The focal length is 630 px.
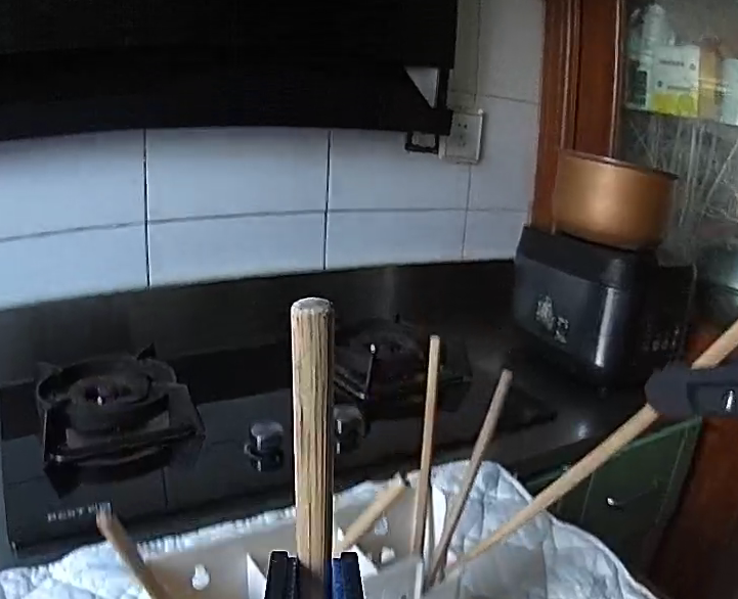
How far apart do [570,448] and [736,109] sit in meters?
0.745

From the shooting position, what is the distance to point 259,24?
35.50 inches

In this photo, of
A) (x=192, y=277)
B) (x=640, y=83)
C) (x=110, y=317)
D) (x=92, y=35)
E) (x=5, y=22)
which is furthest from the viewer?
(x=640, y=83)

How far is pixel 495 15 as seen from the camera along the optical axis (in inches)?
48.42

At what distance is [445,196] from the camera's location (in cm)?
128.1

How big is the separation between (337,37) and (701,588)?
124.1 centimetres

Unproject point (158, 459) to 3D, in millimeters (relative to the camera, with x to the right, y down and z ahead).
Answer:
(-250, 186, 702)

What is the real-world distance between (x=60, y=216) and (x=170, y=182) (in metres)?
0.185

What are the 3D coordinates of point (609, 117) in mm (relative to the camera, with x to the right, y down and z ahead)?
(508, -402, 1240)

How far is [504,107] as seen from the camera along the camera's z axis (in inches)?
51.23

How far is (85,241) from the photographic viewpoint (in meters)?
0.936

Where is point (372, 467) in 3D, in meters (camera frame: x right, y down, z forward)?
(0.005, 0.198, 0.727)

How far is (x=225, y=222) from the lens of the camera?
105.4 cm

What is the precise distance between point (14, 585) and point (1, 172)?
25.59 inches

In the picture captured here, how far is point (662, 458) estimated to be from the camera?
98.0 centimetres

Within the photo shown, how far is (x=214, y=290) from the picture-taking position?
1.047 meters

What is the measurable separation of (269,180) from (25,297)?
1.492 ft

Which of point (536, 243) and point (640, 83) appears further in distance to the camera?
point (640, 83)

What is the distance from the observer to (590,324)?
38.74 inches

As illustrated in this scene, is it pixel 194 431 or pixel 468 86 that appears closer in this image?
pixel 194 431

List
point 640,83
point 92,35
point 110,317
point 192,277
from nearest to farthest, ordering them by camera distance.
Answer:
point 92,35 → point 110,317 → point 192,277 → point 640,83

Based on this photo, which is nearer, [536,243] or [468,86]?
[536,243]

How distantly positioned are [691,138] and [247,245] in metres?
0.884
